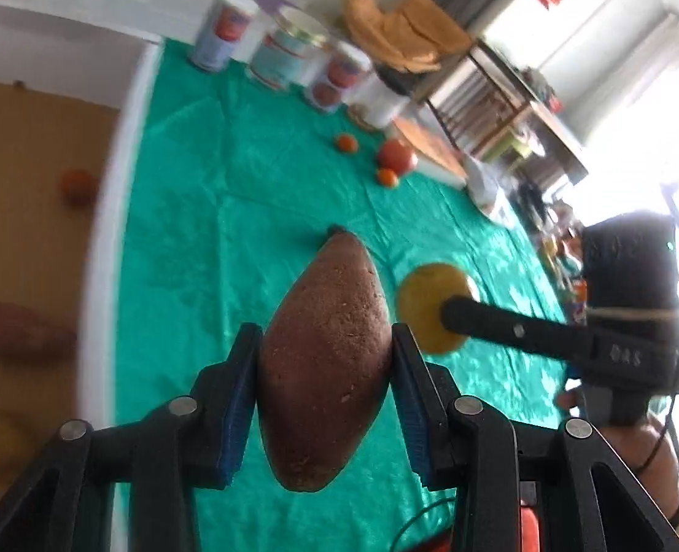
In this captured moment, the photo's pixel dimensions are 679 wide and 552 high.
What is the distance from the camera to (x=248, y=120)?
0.491 meters

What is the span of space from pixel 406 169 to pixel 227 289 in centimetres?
41.3

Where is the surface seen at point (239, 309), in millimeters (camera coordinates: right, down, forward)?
(-93, 33, 346)

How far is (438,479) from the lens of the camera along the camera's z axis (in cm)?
7.5

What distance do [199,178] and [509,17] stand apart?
2.806 m

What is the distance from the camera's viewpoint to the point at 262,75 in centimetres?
53.6

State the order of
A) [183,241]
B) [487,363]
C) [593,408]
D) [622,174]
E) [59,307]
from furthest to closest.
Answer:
[622,174], [487,363], [183,241], [59,307], [593,408]

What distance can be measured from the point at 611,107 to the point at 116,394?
3899 mm

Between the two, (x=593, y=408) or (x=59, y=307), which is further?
(x=59, y=307)

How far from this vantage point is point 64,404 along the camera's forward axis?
206 millimetres

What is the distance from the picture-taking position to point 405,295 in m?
0.226

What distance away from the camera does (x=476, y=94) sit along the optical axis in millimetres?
2244

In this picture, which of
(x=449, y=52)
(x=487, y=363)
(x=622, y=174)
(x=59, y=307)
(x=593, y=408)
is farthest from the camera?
(x=622, y=174)

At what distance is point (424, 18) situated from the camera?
209.4cm

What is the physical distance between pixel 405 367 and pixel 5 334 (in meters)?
0.256

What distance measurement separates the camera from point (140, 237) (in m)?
0.313

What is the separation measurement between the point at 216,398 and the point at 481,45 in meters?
2.823

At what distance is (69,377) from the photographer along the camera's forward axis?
218mm

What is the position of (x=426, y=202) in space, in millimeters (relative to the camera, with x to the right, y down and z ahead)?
(163, -135, 684)

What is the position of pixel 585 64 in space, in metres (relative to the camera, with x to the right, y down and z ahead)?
(2.273, -1.829, 2.494)

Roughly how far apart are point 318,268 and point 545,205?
1.351m

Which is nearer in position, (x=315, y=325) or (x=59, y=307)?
(x=315, y=325)

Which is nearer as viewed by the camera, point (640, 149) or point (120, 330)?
point (120, 330)
